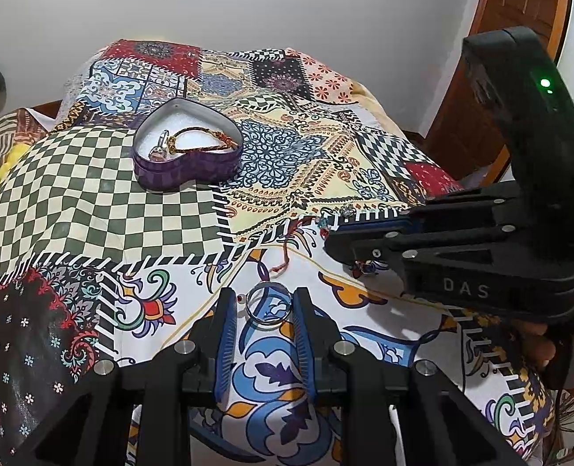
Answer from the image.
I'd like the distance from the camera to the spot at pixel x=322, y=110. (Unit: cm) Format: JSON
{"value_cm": 46.3}
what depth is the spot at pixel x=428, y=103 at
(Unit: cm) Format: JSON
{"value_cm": 183.8}
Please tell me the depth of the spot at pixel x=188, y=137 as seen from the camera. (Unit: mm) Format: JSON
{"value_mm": 225}
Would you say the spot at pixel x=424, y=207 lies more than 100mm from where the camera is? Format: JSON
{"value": true}
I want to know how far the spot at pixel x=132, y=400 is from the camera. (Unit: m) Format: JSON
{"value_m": 0.060}
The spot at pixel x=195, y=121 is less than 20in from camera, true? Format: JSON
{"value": true}
